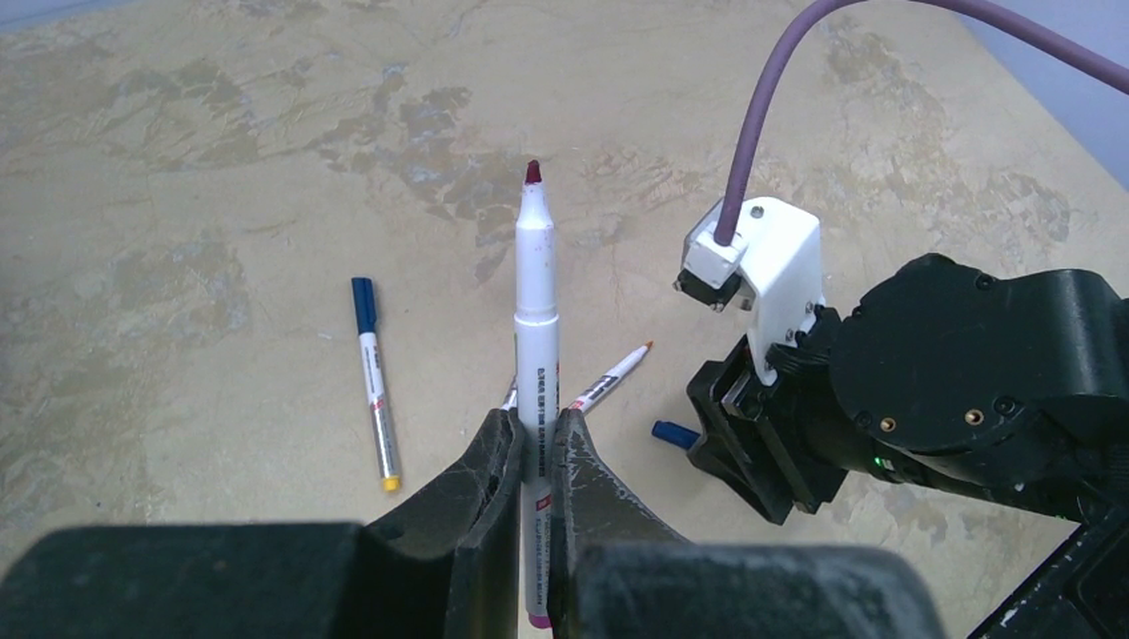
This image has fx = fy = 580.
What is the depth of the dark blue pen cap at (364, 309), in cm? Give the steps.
Real size ≈ 3.8 cm
Opposite edges: (362, 276), (367, 332)
Size in the image = √((367 − 362)² + (332 − 276)²) = 56 px
Depth = focal length × real size ÷ size in the image = 580 × 3.8 ÷ 56 = 39.4 cm
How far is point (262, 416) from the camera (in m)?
0.346
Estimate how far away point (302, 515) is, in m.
0.330
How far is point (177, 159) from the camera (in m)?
0.399
